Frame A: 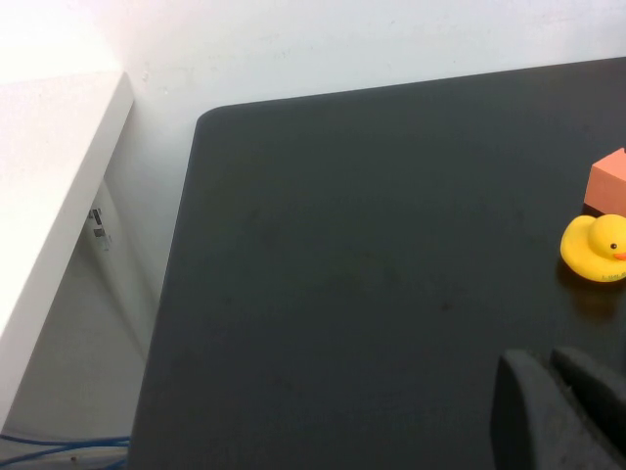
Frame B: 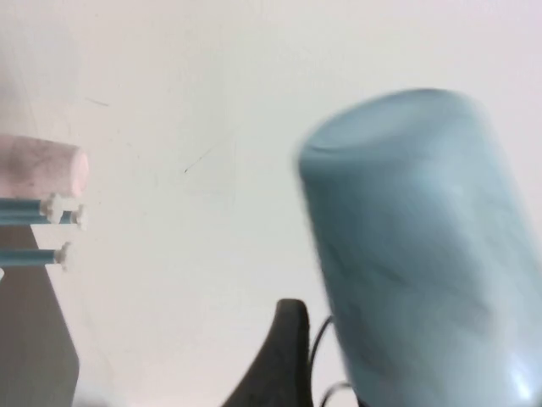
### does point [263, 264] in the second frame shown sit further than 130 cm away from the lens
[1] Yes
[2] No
[2] No

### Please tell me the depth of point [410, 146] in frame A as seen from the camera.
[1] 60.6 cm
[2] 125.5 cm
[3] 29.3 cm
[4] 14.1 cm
[1] 60.6 cm

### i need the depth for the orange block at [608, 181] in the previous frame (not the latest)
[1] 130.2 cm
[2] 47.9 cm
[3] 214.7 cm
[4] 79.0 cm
[2] 47.9 cm

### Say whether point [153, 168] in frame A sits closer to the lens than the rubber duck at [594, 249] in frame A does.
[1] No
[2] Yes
[1] No

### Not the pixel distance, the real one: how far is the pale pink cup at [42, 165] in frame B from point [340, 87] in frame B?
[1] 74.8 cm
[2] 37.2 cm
[2] 37.2 cm

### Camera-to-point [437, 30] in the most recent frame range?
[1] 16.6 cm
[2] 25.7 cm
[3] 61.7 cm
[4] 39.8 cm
[3] 61.7 cm

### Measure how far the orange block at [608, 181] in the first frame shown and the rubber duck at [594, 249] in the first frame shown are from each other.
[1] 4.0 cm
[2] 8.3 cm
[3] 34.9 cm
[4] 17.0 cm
[2] 8.3 cm

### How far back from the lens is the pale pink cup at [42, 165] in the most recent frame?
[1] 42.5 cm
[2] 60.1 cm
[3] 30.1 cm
[2] 60.1 cm

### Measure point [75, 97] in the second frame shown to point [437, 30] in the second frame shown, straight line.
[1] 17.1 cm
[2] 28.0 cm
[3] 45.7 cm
[3] 45.7 cm

